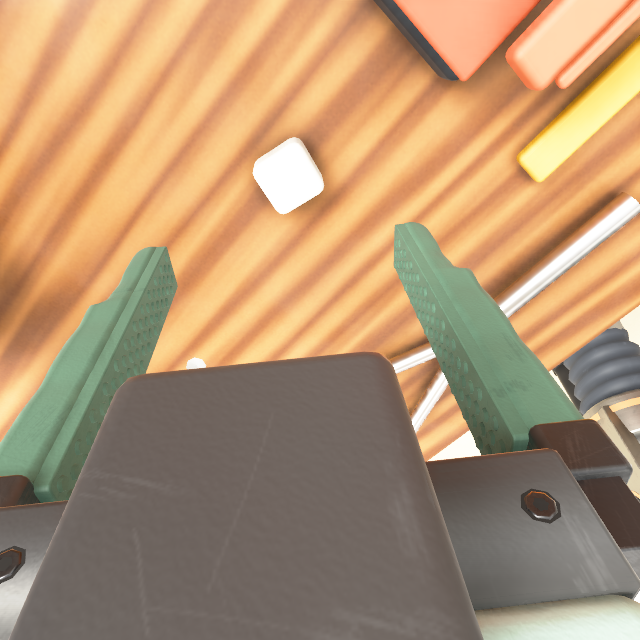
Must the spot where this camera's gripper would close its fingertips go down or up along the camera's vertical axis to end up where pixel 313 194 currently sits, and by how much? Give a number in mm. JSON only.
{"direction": "up", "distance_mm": 43}

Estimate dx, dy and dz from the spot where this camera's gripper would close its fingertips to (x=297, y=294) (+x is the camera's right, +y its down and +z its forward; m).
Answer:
(-0.001, 0.007, 0.129)

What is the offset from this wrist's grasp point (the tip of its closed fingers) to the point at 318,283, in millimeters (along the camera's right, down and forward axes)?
(12, 0, 126)

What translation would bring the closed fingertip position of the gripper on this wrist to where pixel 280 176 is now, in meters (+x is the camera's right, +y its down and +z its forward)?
(-0.007, -0.050, 0.067)

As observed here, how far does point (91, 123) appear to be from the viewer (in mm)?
235

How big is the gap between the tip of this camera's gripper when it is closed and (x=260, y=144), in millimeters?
108

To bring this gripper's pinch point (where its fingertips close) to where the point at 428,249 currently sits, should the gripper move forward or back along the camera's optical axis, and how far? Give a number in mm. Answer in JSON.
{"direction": "back", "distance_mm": 23}

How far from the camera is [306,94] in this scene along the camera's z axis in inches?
9.19

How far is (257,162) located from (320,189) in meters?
0.036

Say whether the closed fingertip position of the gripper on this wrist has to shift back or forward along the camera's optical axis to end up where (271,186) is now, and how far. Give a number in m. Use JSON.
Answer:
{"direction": "forward", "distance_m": 0.069}

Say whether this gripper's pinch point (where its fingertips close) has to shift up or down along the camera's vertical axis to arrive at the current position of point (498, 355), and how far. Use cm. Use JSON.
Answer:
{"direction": "down", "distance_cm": 3.1}

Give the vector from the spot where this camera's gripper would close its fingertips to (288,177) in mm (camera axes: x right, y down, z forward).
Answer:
(-3, -50, 67)

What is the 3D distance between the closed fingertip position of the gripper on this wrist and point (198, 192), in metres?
0.117

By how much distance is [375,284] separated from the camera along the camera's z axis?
295mm

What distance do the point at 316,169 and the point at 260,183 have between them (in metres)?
0.030

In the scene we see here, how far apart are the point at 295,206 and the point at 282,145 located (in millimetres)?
31

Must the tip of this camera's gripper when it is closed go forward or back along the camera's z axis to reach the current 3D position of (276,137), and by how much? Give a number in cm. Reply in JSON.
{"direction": "forward", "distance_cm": 7.7}

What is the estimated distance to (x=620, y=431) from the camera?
1.733 feet

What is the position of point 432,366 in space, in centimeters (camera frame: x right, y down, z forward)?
(8.3, 3.4, 33.5)

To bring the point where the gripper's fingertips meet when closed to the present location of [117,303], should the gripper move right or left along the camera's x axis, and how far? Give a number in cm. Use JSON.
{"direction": "left", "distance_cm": 4.3}
